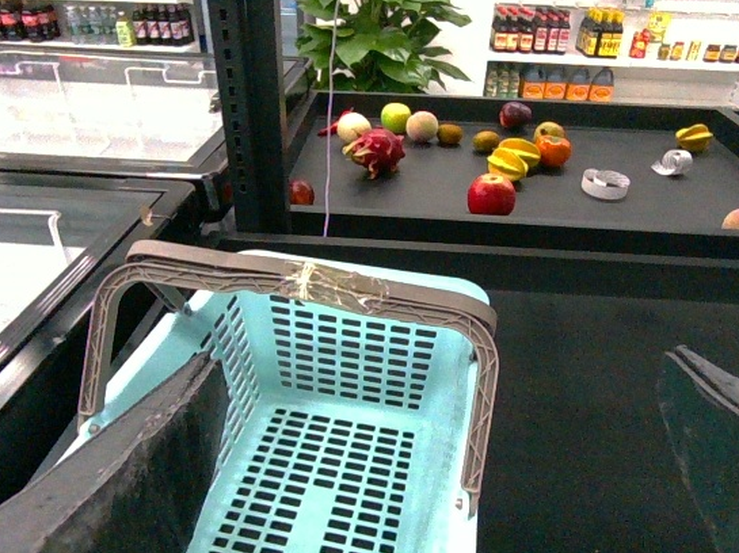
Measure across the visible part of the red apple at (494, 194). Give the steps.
Actual span ≈ 8.9 cm
Edges: (468, 194), (514, 194)
Span in the image = 514 - 468 = 46 px
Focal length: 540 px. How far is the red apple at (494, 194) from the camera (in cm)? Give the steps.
Distance from the camera = focal length · actual span / span in the image = 540 · 8.9 / 46 = 104.5 cm
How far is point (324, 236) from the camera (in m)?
0.93
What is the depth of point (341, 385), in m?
0.65
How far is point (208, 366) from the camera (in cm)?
8.9
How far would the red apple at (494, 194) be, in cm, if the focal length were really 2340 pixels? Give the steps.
Distance from the camera = focal length · actual span / span in the image = 2340 · 8.9 / 46 = 452.7 cm
